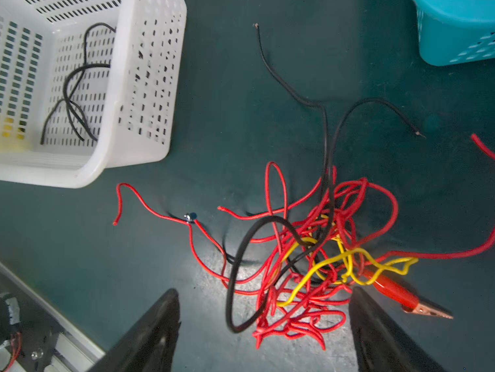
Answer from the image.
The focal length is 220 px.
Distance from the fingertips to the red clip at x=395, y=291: 135 mm.
